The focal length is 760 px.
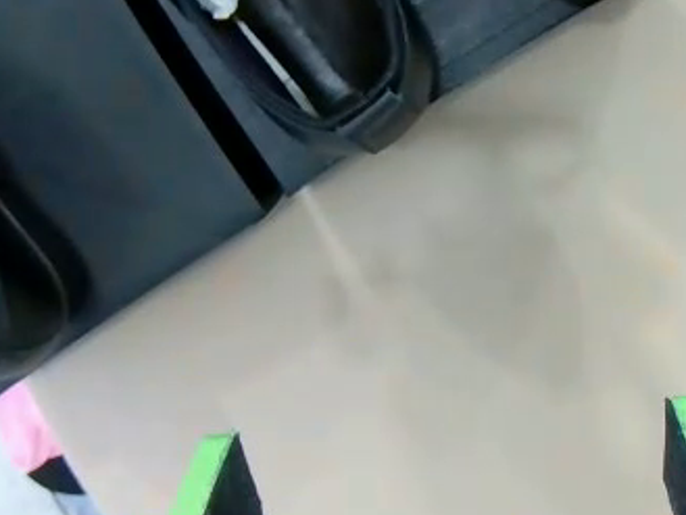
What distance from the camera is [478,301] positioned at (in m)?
0.404

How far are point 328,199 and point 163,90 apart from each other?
11.4 cm

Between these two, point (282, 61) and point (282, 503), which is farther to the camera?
point (282, 503)

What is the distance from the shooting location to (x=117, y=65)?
349 mm

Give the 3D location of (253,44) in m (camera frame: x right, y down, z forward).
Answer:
(-0.038, -0.087, 0.303)

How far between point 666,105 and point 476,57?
0.380 ft

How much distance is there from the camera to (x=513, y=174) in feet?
1.287

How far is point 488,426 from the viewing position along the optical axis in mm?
408

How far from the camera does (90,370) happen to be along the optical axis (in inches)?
18.50

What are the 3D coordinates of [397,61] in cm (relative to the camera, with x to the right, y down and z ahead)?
(1.8, -6.7, 25.1)

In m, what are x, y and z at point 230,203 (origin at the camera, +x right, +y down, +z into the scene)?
(-0.055, -0.026, 0.364)

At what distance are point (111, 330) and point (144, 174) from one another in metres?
0.139

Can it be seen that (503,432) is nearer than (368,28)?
No

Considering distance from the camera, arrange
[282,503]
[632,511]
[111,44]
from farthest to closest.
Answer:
[282,503] > [632,511] > [111,44]

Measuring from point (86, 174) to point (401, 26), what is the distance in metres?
0.196

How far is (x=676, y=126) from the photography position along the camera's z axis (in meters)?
0.368

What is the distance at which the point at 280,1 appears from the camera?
0.998 ft

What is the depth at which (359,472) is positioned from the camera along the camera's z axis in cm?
43.0

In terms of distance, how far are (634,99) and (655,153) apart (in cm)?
3.1

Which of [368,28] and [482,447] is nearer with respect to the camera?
[368,28]

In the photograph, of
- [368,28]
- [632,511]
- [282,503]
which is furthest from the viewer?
[282,503]

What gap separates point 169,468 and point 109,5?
0.920 feet

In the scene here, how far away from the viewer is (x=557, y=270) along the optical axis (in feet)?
1.283
